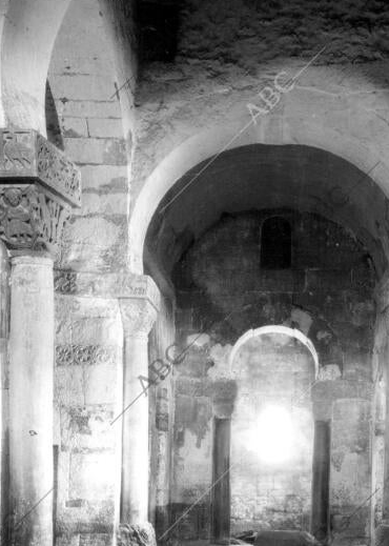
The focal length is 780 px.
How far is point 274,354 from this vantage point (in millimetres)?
15406

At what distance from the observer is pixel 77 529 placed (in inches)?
280

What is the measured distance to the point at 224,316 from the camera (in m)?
11.8

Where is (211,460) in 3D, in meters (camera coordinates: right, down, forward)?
(0.26, 2.78, 11.64)

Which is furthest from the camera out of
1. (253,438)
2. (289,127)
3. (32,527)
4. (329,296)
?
(253,438)

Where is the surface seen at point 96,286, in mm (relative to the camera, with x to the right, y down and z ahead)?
(-894, 124, 7189)

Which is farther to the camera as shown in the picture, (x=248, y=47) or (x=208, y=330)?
(x=208, y=330)

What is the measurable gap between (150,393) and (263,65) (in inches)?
211

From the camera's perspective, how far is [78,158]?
7.07m

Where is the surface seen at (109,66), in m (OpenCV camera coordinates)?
(-0.68, -1.66, 6.30)

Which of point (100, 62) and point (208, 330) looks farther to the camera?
point (208, 330)

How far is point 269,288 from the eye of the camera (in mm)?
11700

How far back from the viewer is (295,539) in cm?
918

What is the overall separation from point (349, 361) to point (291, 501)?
4.82 m

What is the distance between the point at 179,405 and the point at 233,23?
6.52 metres

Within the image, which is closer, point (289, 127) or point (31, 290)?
point (31, 290)

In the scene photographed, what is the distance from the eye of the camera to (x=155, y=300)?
7.66 meters

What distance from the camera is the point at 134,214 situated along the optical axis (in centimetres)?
715

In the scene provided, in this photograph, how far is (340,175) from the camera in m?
9.02

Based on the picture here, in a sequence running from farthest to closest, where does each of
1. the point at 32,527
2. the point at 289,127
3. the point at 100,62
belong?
the point at 289,127, the point at 100,62, the point at 32,527

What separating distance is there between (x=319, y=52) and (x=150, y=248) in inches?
133

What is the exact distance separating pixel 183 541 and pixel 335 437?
269 cm

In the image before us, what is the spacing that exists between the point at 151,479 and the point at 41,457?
658cm
